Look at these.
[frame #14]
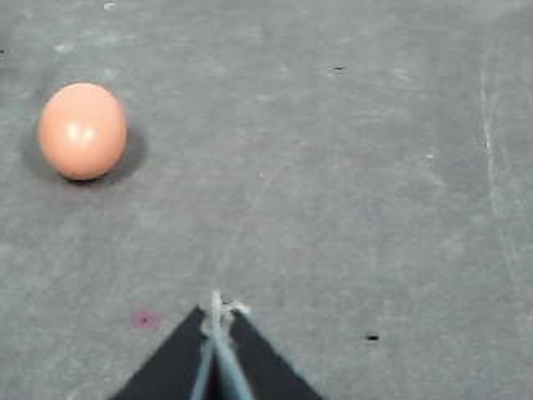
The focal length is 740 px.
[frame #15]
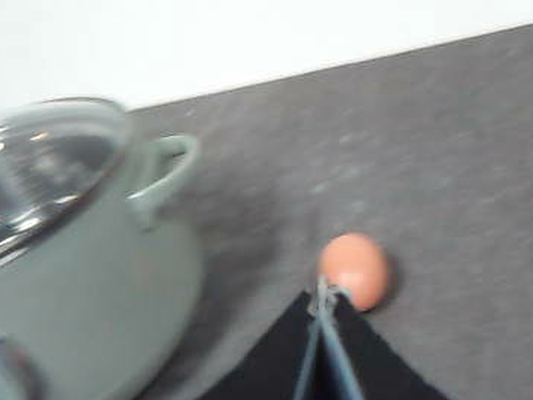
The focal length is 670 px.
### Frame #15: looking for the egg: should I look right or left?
right

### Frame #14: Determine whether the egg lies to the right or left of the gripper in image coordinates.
left

